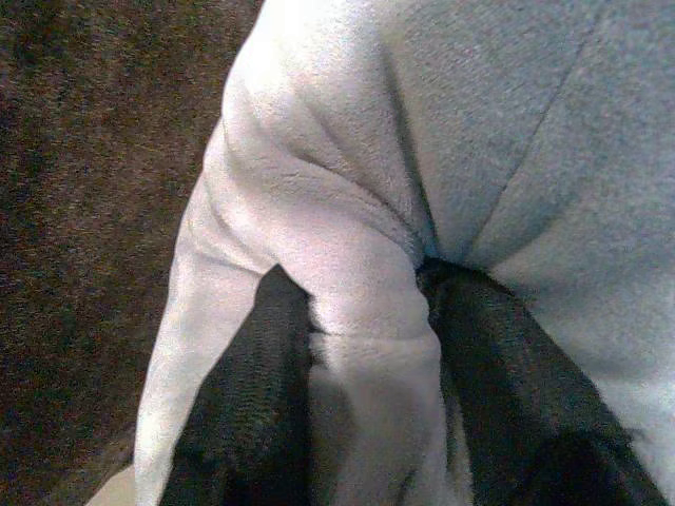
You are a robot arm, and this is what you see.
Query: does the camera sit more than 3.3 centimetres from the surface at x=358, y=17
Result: Yes
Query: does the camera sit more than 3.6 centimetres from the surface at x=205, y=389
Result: Yes
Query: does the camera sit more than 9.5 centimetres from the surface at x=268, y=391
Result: No
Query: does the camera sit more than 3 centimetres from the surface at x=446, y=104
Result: Yes
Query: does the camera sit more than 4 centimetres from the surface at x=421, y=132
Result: Yes
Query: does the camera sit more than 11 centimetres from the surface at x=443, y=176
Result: No
